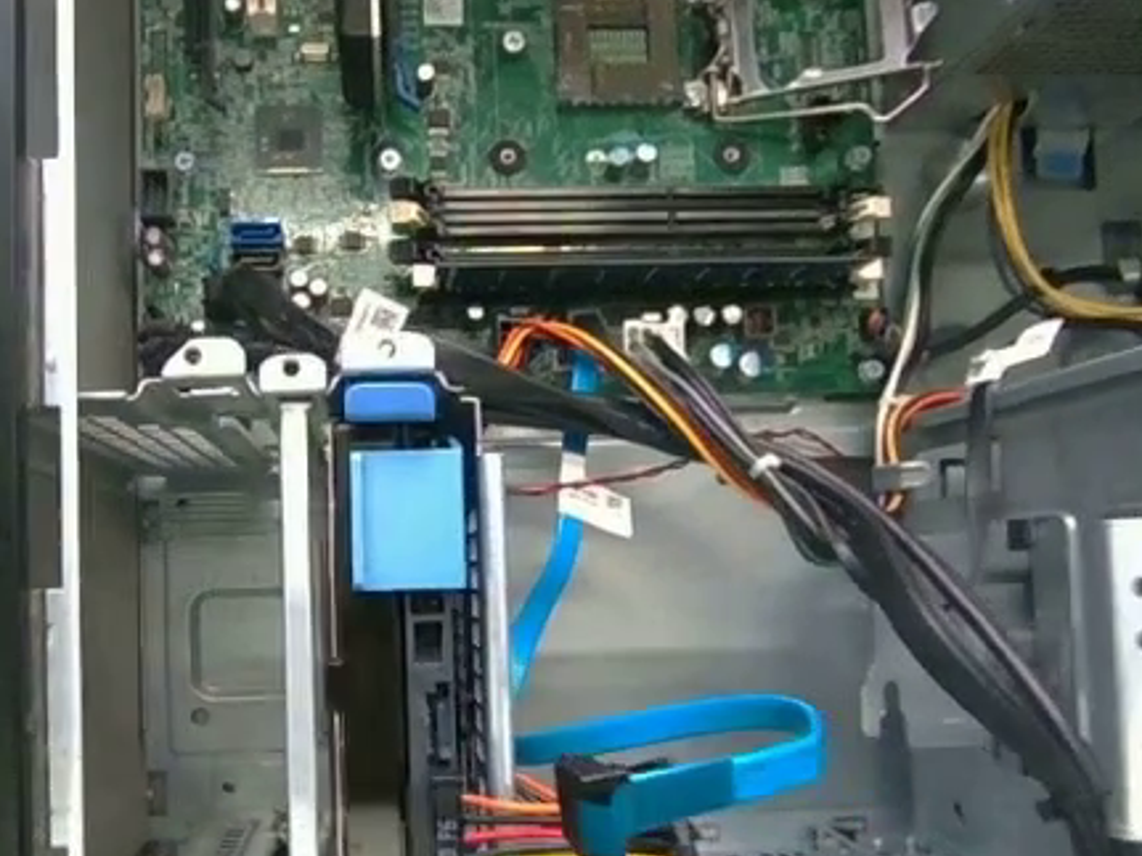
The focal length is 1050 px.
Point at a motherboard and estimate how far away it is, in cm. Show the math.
Pixel: (483, 94)
Opposite edges: (144, 129), (875, 129)
Span in the image = 875 - 144 = 731 px
Actual span ≈ 24.2 cm
Depth = focal length × actual span / span in the image = 1050 × 24.2 / 731 = 34.8 cm
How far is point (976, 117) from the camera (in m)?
0.354
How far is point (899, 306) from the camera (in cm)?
35.4
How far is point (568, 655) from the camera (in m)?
0.354
